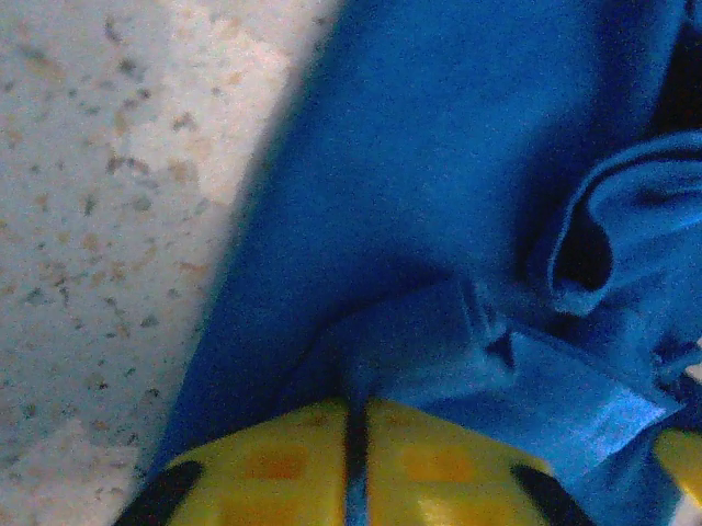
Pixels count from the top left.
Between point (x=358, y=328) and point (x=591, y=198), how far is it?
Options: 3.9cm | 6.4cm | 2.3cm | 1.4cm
6.4cm
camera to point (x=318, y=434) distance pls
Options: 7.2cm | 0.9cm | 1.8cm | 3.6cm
7.2cm
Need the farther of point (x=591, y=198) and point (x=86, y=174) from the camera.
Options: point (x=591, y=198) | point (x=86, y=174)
point (x=591, y=198)
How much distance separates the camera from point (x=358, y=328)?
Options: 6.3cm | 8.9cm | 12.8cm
8.9cm
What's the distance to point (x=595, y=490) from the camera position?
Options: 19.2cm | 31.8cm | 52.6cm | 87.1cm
19.2cm
